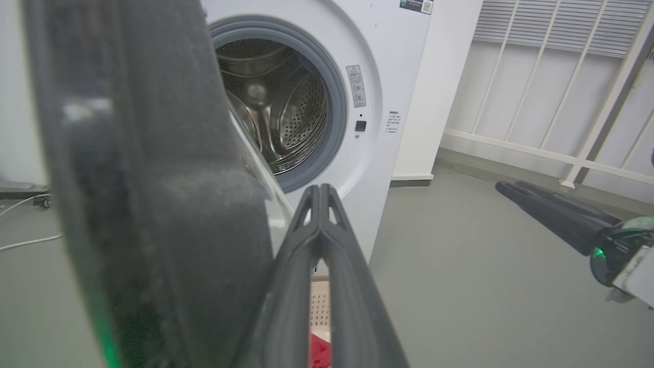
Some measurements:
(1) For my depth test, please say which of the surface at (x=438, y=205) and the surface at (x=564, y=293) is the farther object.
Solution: The surface at (x=438, y=205)
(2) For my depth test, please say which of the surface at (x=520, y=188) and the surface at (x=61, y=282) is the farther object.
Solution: The surface at (x=61, y=282)
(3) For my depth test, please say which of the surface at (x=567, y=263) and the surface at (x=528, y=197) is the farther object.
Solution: The surface at (x=567, y=263)
